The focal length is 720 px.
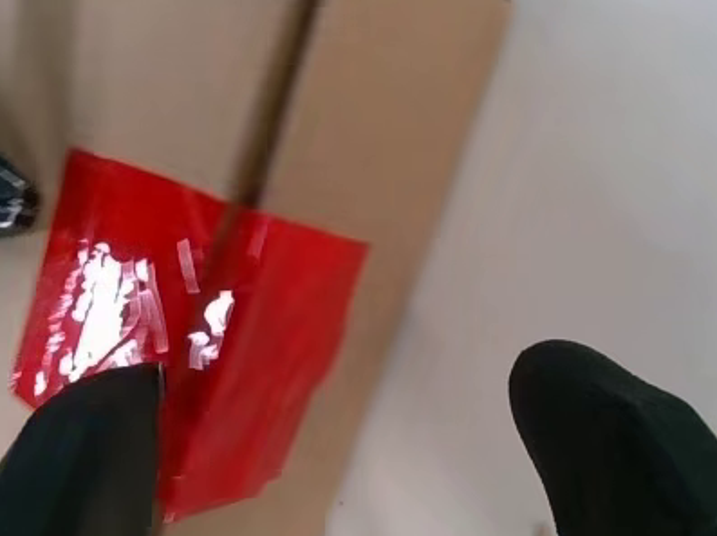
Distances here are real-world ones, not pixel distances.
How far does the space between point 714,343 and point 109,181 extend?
10.9 cm

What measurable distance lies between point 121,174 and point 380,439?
8.6cm

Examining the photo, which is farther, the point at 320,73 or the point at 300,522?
the point at 300,522

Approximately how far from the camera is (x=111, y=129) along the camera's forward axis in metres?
0.121

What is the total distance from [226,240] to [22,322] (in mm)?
52

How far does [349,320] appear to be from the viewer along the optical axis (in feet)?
0.459

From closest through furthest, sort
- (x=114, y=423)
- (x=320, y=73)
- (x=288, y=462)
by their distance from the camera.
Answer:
(x=114, y=423) → (x=320, y=73) → (x=288, y=462)

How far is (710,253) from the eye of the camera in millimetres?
130

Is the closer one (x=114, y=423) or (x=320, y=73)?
(x=114, y=423)

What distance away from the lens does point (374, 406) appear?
165 millimetres

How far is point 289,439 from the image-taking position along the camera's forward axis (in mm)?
137

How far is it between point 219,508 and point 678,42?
11.8cm

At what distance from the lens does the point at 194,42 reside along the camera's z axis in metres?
0.111

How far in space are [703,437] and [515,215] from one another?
0.273 feet

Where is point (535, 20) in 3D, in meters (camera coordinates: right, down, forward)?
(0.036, -0.051, 0.151)

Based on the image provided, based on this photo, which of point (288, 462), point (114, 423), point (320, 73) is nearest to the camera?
point (114, 423)

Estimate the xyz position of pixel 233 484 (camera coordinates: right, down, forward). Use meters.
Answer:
(-0.022, 0.038, 0.124)

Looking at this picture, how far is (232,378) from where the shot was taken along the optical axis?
0.112 meters

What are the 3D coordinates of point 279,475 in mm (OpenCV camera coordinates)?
(-16, 41, 139)

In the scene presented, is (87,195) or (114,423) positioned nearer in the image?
(114,423)

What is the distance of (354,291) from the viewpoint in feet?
0.450

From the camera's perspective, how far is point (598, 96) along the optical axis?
143 mm
